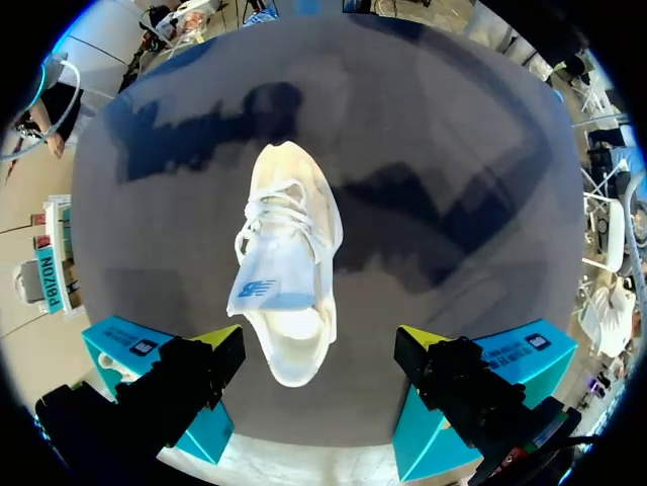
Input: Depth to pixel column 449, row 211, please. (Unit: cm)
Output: 27.0 cm from the camera.
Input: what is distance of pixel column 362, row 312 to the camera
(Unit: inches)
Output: Close to 11.9 in.
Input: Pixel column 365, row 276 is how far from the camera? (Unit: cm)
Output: Roughly 29.3 cm from the viewpoint.
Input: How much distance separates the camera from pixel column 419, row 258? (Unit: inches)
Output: That's 11.2 in.
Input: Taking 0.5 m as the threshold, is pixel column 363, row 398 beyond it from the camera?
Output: no
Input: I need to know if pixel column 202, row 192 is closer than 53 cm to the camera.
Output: yes
